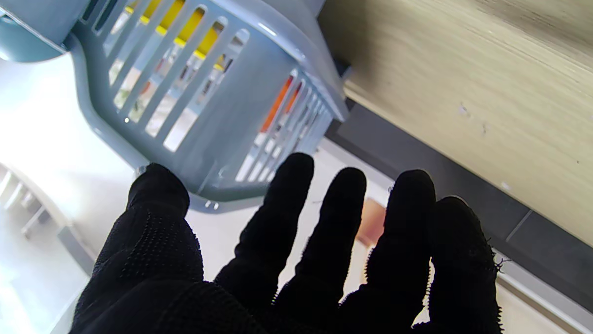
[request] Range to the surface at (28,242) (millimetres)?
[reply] about 790 mm
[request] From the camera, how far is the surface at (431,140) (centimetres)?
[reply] about 45.6 cm
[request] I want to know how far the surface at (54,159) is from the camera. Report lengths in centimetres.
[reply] about 78.8 cm
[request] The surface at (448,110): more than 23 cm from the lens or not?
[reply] yes
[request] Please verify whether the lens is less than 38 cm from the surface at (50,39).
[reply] yes
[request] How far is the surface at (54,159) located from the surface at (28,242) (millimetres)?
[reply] about 274 mm
